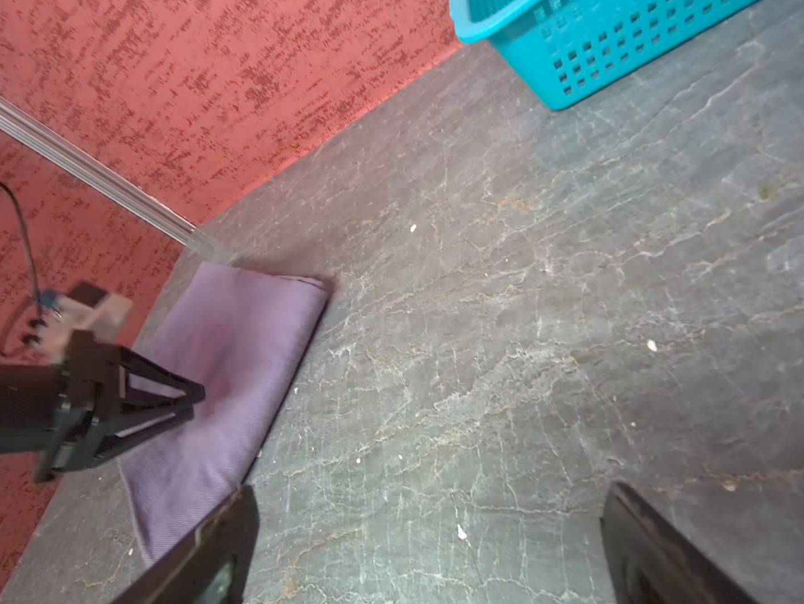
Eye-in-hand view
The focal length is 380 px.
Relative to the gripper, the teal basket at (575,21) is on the right.
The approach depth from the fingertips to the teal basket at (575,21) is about 0.244 metres.
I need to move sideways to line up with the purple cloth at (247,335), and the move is 0.198 metres to the left.
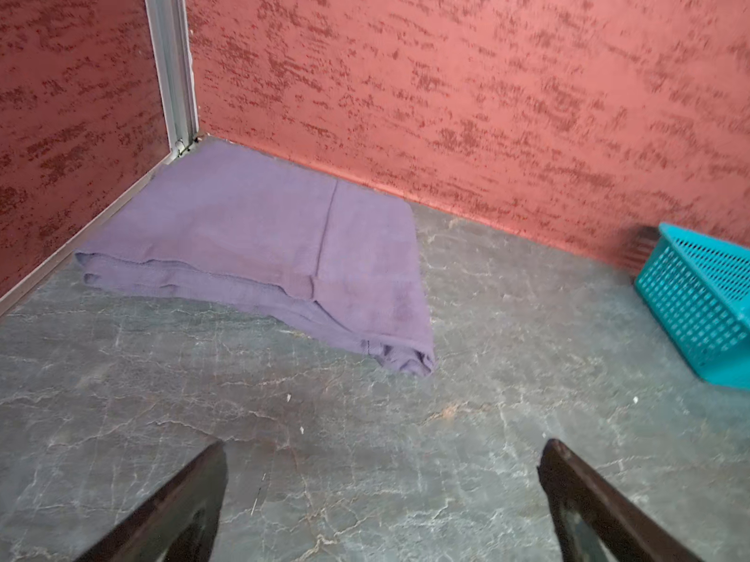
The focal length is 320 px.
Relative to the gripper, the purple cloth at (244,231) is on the left.
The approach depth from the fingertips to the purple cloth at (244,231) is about 0.288 metres.
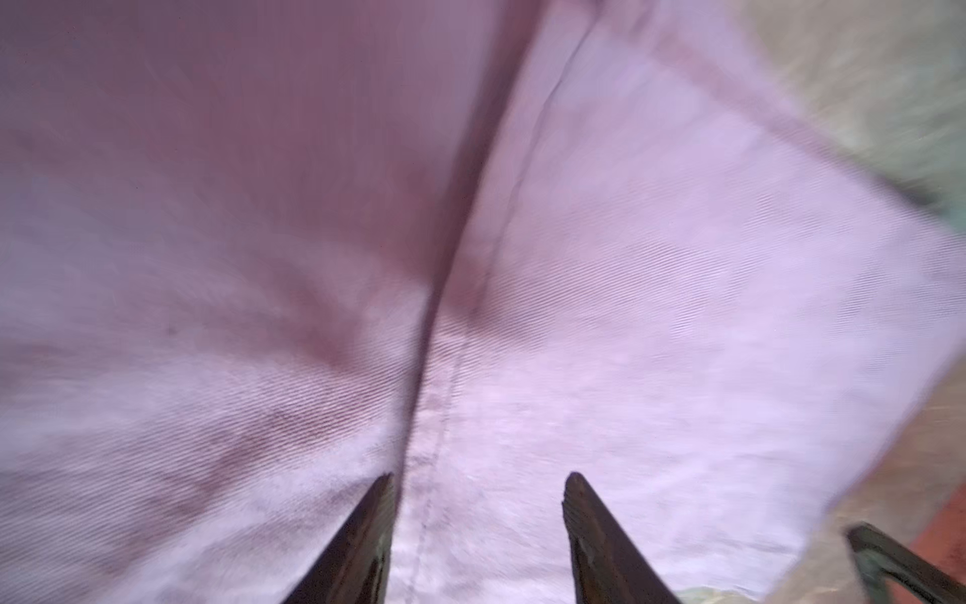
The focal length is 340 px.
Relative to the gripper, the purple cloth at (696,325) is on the right.
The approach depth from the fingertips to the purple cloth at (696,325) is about 0.067 metres.
